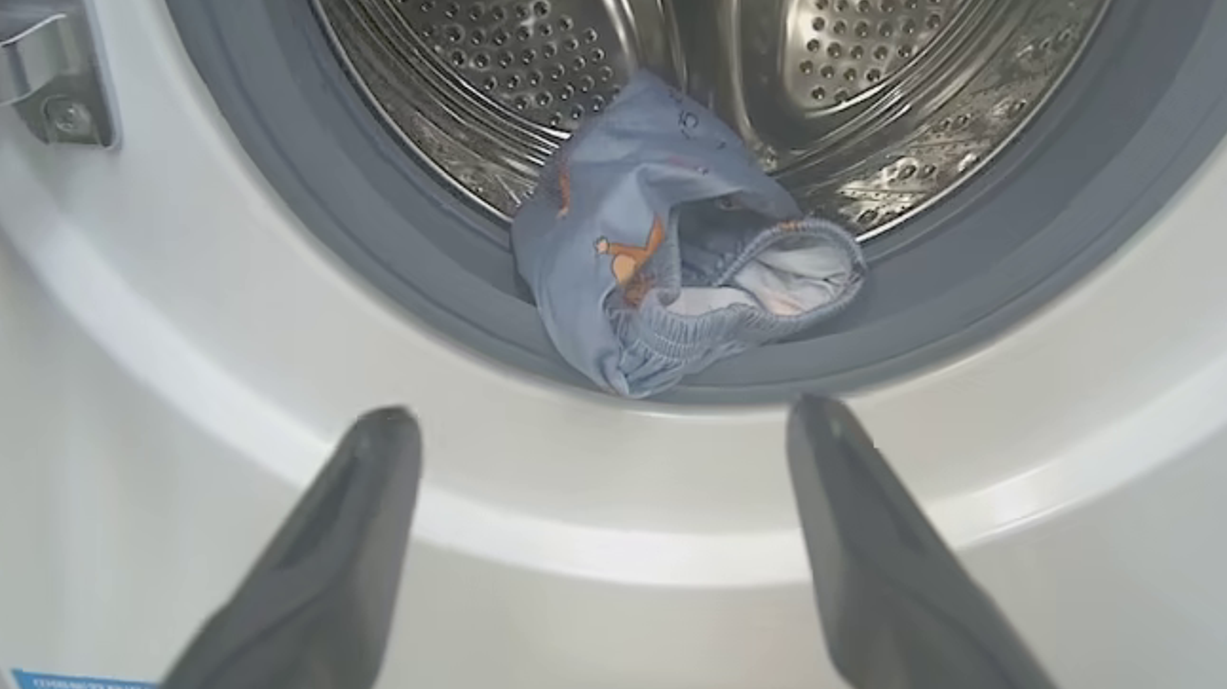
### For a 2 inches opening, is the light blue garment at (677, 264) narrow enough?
No

